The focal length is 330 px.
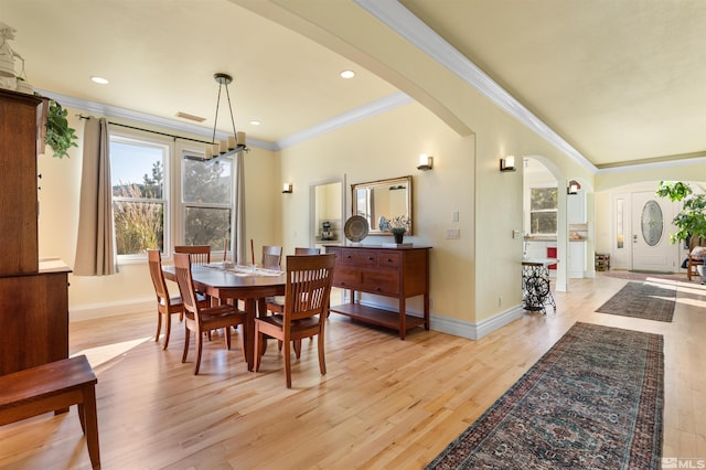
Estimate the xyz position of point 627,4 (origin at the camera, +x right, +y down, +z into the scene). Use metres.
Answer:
(1.99, -1.67, 2.36)

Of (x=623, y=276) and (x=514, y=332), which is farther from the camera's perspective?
(x=623, y=276)

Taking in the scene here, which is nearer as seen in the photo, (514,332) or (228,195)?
(514,332)

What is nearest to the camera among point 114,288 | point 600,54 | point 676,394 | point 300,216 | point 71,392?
point 71,392

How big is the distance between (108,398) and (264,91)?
3.39 metres

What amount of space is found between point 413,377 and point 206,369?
1723mm

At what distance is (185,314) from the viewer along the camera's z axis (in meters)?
2.94

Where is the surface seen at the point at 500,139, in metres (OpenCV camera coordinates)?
(1.79, -1.16, 3.94)

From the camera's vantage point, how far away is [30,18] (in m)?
2.61

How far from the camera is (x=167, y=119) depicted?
16.1ft

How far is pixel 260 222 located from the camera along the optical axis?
20.1 ft

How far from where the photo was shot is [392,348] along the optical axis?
326 cm

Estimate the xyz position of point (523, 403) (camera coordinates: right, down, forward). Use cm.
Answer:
(115, 113, 219)

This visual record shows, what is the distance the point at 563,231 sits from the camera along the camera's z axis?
6.55 meters

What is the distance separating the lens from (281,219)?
20.4 feet

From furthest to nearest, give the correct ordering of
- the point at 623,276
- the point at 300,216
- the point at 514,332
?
the point at 623,276 > the point at 300,216 > the point at 514,332

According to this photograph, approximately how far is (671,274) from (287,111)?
431 inches

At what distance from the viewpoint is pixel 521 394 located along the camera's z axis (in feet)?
7.60

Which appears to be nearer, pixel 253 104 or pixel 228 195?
pixel 253 104

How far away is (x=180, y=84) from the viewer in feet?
12.3

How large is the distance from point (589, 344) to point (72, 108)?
675 centimetres

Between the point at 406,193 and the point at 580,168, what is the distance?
5.23 metres

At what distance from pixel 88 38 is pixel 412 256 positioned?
3650 millimetres
